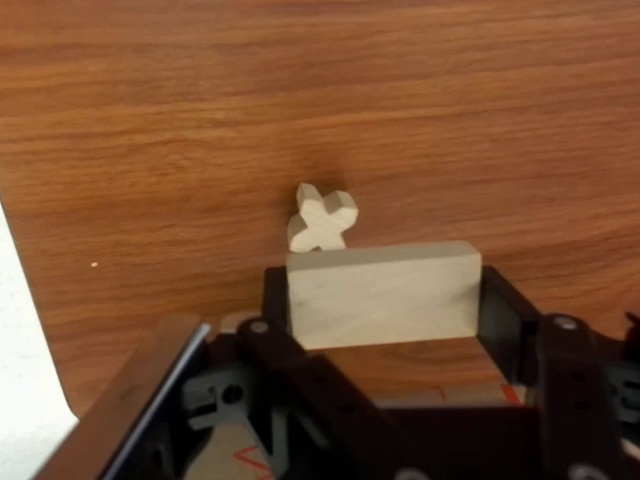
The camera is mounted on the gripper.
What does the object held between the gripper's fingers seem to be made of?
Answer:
It seems to be made of pale wood.
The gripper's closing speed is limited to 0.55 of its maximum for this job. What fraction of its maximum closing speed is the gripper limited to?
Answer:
The gripper is limited to 0.55 of its maximum closing speed.
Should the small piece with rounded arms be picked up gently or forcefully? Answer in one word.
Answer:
Gently
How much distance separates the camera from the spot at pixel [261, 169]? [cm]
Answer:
22 cm
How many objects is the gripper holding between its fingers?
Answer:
The gripper is holding one object.
